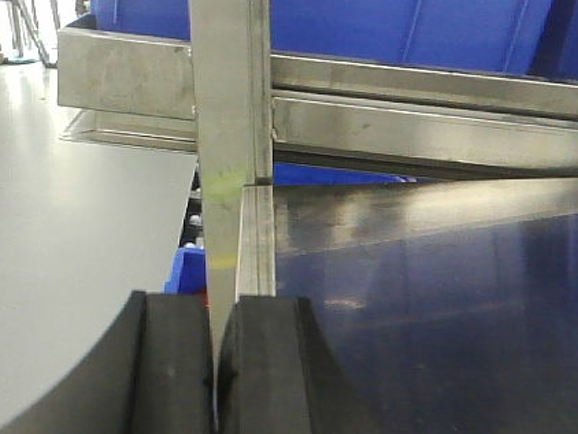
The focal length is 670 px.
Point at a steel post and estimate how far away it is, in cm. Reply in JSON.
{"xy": [228, 47], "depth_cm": 54.2}
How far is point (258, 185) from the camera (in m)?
0.59
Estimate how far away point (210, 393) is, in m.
0.09
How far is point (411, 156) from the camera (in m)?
0.58
